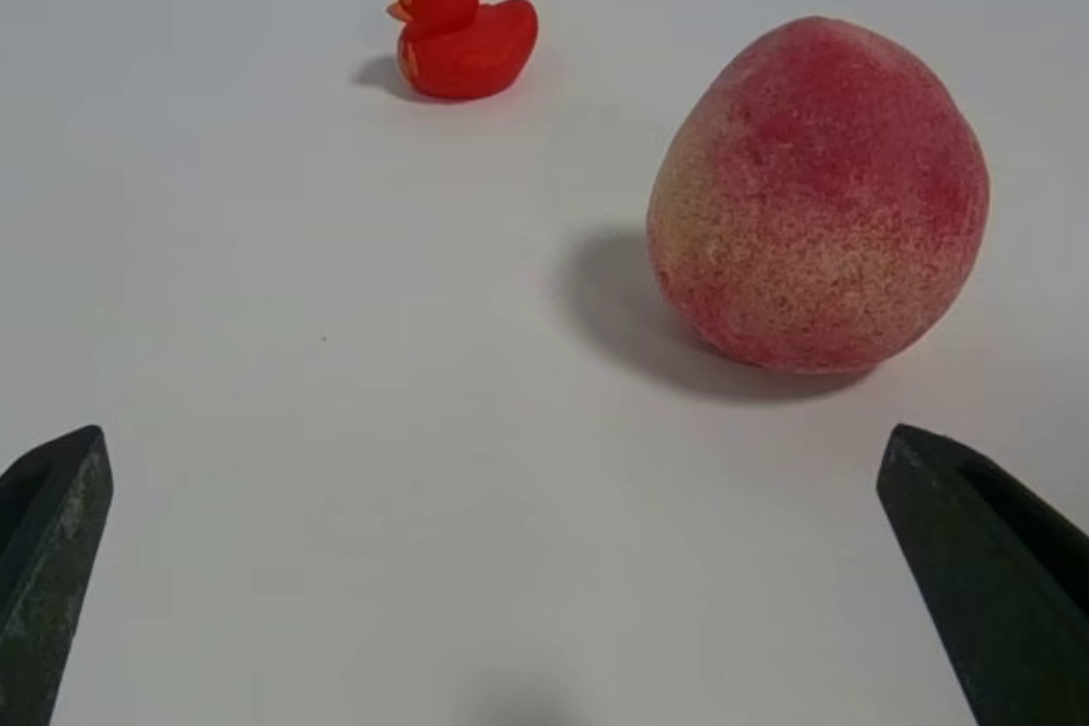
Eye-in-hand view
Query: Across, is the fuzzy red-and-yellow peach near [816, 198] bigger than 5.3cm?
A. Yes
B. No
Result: A. Yes
